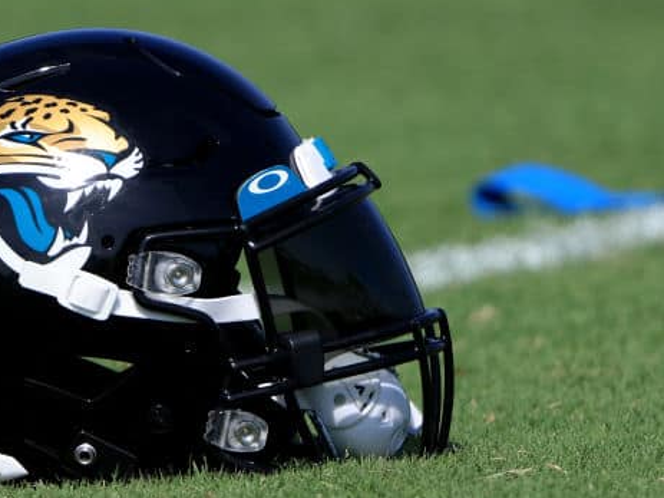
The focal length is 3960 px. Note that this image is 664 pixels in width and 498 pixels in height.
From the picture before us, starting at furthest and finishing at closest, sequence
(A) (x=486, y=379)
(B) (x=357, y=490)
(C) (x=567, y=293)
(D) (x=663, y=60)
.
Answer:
(D) (x=663, y=60) > (C) (x=567, y=293) > (A) (x=486, y=379) > (B) (x=357, y=490)

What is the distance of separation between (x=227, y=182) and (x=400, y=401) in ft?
2.74

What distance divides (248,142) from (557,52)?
55.8ft

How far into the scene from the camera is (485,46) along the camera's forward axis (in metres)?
26.9

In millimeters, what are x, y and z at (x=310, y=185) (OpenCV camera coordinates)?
(-50, -147, 9203)

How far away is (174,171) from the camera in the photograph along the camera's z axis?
9.10 metres

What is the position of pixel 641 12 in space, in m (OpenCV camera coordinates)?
(2.25, -1.72, 28.85)

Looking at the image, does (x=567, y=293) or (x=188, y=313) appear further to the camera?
(x=567, y=293)

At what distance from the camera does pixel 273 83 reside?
24950mm

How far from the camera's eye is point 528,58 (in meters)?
25.9

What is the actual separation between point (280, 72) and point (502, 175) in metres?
8.02

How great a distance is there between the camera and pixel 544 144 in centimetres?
2058

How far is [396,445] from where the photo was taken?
962 cm

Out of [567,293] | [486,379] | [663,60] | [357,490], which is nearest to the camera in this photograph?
[357,490]

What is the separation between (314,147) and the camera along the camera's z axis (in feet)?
30.9

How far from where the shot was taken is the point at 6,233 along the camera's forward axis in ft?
29.8

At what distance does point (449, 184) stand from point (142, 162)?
9967 millimetres

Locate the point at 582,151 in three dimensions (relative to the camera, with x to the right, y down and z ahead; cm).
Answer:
(128, -50, 2021)

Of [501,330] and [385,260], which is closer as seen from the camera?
[385,260]

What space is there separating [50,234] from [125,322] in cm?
26

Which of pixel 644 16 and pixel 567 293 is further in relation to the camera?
pixel 644 16

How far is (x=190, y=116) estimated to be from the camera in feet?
30.4

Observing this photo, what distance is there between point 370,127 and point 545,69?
3213mm
